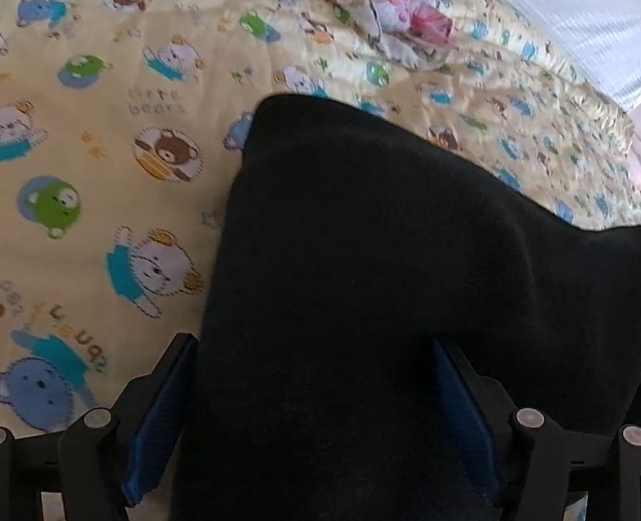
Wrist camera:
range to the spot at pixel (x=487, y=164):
10.7 in
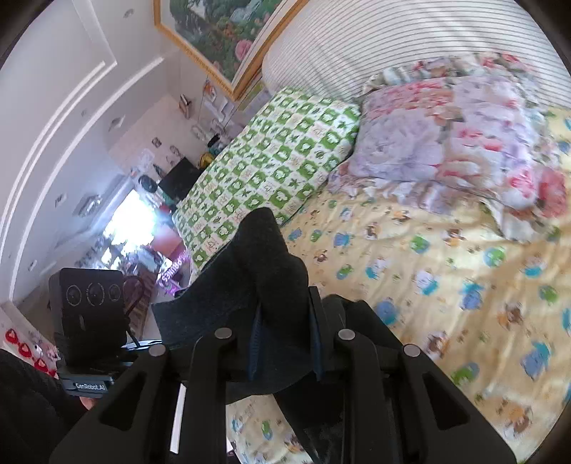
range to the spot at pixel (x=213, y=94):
60.4 in
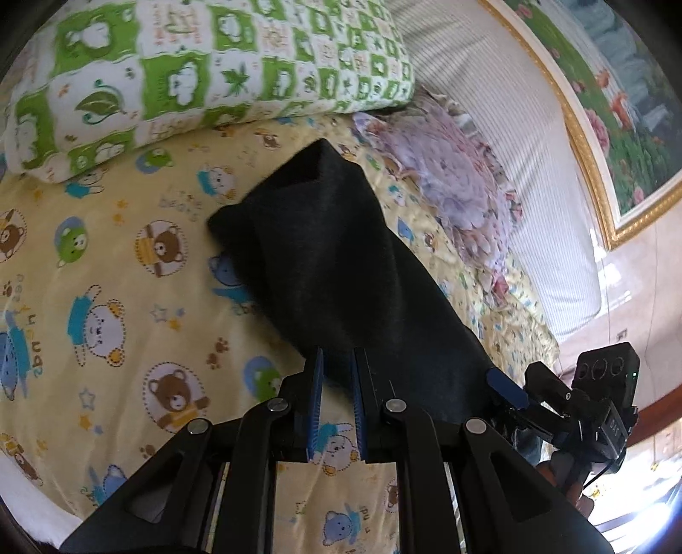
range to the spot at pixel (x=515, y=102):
14.5 in
